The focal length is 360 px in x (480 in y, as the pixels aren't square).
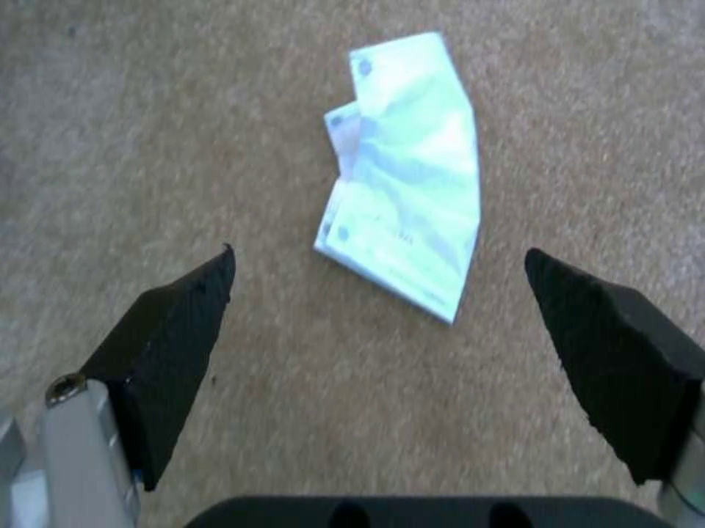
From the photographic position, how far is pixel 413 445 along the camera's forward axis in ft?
0.639

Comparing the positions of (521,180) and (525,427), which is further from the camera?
(521,180)

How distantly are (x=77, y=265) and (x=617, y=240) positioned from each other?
1.120 ft

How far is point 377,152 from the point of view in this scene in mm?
210

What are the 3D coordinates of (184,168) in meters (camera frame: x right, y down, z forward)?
(-0.116, -0.048, 0.243)

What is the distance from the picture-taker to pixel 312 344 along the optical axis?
0.210 meters

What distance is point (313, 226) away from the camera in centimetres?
22.7

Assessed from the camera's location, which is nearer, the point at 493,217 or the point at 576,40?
the point at 493,217

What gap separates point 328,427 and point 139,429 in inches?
5.47

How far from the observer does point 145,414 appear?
7.3 cm

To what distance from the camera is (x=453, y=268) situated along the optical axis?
0.205 meters

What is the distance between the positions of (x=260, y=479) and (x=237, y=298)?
0.080 m

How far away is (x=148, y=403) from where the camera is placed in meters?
0.074

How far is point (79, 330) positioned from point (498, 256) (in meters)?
0.263

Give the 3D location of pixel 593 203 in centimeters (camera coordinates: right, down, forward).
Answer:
(14.7, -2.6, 21.7)

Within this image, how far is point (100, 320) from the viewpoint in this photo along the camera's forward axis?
0.730 ft

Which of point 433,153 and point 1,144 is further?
point 1,144

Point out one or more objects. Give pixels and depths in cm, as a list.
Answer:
- mask (407, 177): 21.1 cm
